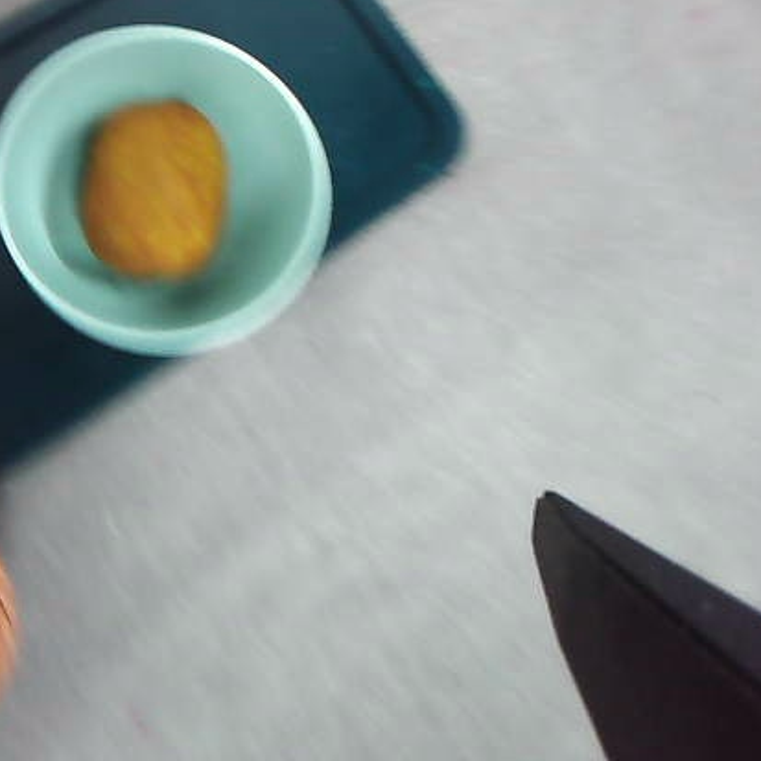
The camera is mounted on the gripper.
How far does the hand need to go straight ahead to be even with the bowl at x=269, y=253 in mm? 213
